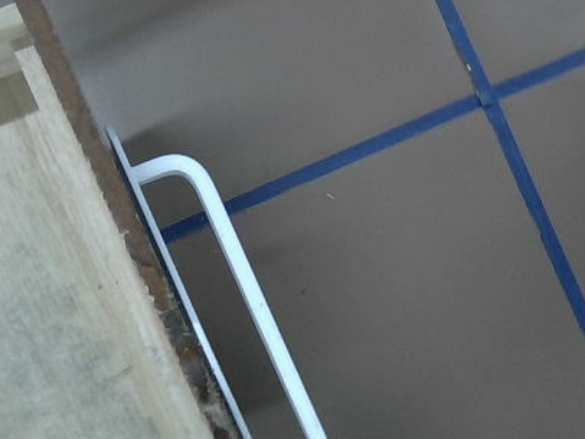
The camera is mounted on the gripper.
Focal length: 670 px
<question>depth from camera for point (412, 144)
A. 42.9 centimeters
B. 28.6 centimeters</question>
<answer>A. 42.9 centimeters</answer>
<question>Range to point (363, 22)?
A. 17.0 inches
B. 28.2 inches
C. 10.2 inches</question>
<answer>A. 17.0 inches</answer>
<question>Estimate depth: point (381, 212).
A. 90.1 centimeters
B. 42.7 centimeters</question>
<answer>B. 42.7 centimeters</answer>
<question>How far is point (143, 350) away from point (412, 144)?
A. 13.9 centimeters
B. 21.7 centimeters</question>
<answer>B. 21.7 centimeters</answer>
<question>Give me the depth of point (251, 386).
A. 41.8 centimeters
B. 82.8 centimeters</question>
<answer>A. 41.8 centimeters</answer>
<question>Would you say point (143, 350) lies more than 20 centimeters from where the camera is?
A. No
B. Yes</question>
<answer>B. Yes</answer>
